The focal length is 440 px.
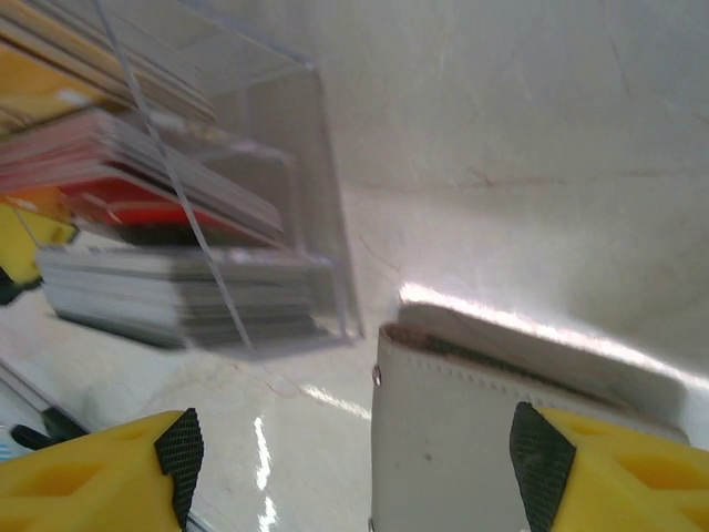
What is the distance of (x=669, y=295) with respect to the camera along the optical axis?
0.323 feet

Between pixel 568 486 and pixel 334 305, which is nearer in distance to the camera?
pixel 568 486

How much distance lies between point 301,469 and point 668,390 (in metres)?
0.157

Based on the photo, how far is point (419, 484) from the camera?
0.483ft

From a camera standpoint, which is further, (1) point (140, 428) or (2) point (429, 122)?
(2) point (429, 122)

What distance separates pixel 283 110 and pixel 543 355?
109 millimetres

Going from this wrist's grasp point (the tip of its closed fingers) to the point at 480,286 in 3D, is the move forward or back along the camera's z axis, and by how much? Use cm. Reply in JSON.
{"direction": "forward", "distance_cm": 3.1}

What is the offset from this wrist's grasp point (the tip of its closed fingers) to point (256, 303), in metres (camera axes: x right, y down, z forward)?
(-0.029, -0.024, 0.038)

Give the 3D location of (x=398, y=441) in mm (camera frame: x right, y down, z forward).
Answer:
(17, 59, 147)

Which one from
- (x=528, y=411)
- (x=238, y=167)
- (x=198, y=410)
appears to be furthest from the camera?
(x=198, y=410)

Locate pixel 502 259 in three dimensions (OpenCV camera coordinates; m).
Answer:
(0.041, -0.002, 0.118)

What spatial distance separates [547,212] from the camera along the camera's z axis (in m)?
0.107

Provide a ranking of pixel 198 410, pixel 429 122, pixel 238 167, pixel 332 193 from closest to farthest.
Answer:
pixel 429 122 → pixel 332 193 → pixel 238 167 → pixel 198 410

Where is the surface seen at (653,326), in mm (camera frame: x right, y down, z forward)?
(72, 14, 102)

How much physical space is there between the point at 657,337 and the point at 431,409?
0.210 ft

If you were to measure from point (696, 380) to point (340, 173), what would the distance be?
10.8 cm

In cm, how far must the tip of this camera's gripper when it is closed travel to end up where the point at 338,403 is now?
8.5

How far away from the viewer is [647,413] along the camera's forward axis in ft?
0.360

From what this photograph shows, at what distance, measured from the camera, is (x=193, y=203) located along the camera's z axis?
11.1 centimetres

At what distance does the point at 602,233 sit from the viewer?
0.102 meters

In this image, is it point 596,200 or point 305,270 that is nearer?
point 596,200

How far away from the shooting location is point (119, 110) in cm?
10.1

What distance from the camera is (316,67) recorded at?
0.130m

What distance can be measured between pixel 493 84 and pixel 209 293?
0.089m

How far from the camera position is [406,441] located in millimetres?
145

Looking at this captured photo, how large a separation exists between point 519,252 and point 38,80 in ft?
0.394

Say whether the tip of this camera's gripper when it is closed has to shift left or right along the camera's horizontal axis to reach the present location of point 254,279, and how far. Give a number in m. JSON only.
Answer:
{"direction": "left", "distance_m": 0.030}
